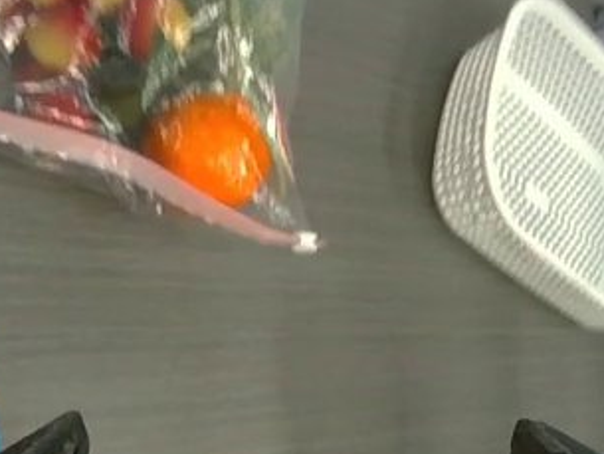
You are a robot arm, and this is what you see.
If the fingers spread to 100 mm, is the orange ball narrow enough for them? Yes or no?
yes

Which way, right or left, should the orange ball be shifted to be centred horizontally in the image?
right

